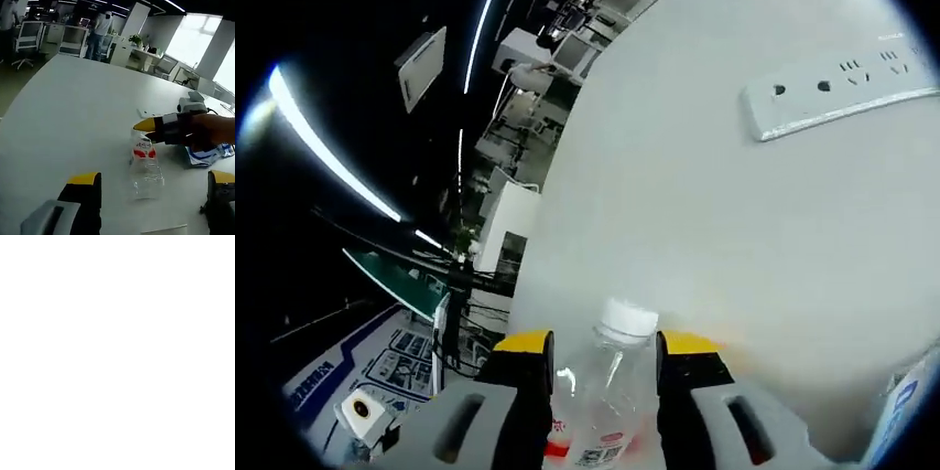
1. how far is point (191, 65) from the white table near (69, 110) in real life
3.57 m
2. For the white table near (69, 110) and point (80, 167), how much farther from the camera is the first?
0.13 m
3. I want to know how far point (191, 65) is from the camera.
2.95 m
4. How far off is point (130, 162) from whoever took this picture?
0.29 m
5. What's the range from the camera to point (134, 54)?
5.13 m
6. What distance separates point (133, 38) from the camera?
3.13 m
